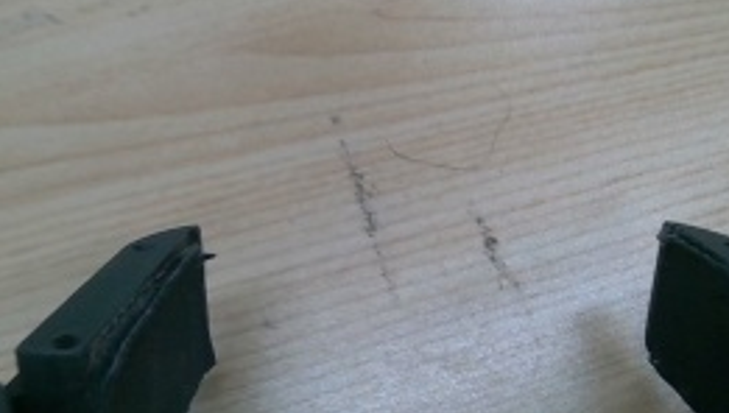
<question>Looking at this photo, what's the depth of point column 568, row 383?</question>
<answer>11.0 cm.</answer>
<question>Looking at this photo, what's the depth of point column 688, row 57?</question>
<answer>14.0 cm.</answer>
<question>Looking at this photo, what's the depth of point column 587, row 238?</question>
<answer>12.2 cm.</answer>
